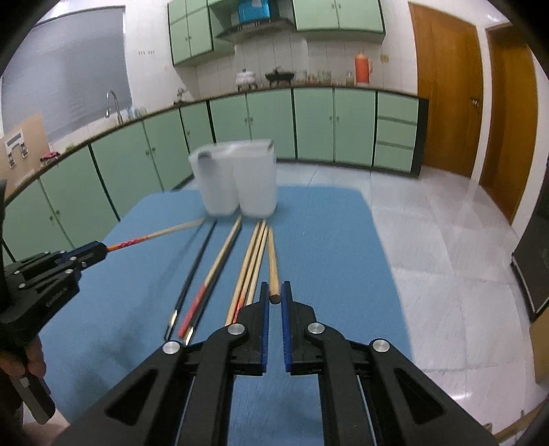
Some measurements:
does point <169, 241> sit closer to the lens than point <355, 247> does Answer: No
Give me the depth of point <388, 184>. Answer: 1.544m, roughly.
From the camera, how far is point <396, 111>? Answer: Roughly 1.318m from the viewpoint.
